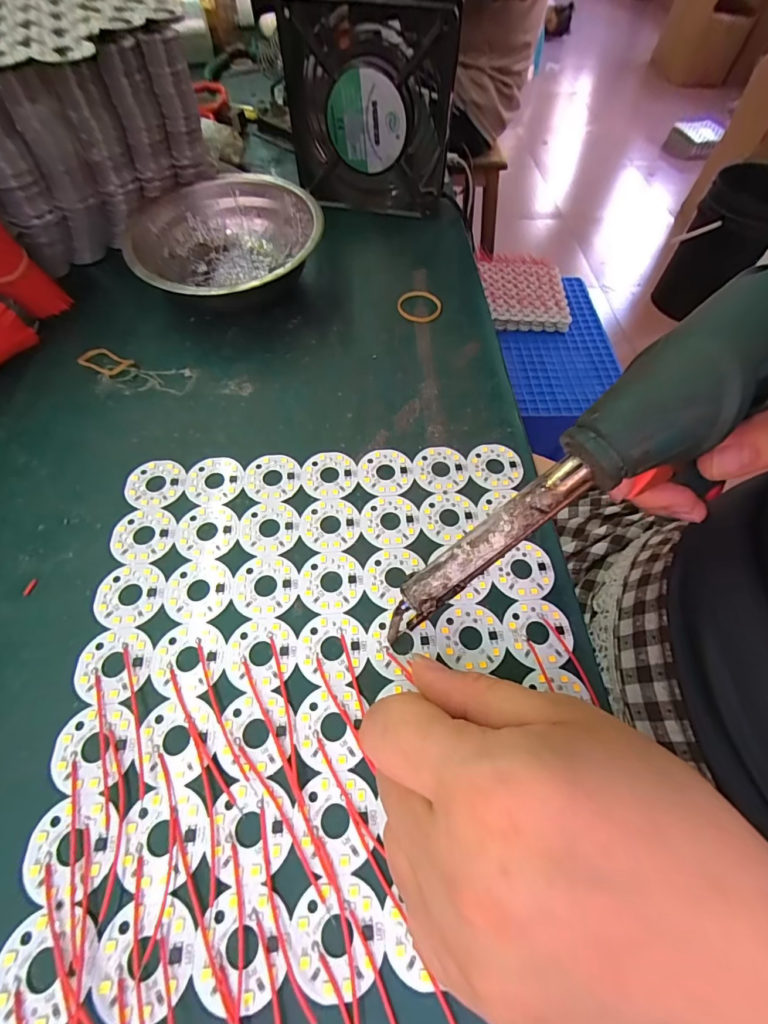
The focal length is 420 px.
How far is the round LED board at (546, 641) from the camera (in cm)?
18.8
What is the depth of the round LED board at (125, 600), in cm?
19.2
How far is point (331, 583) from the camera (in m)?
0.196
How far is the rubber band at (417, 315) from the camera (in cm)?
30.2
